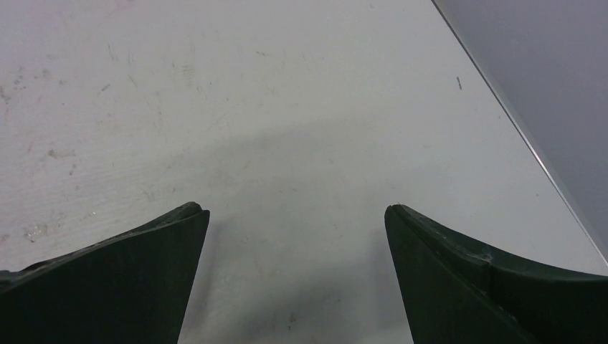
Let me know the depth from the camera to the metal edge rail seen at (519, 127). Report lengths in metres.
approx. 0.279 metres
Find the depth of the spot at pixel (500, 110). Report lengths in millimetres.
approx. 263 millimetres
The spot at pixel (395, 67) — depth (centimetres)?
approx. 25.8 centimetres
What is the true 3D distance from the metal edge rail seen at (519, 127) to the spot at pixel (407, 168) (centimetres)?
approx. 14.1 centimetres
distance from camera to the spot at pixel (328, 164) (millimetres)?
approx. 209 millimetres
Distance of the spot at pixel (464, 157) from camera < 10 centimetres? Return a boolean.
false
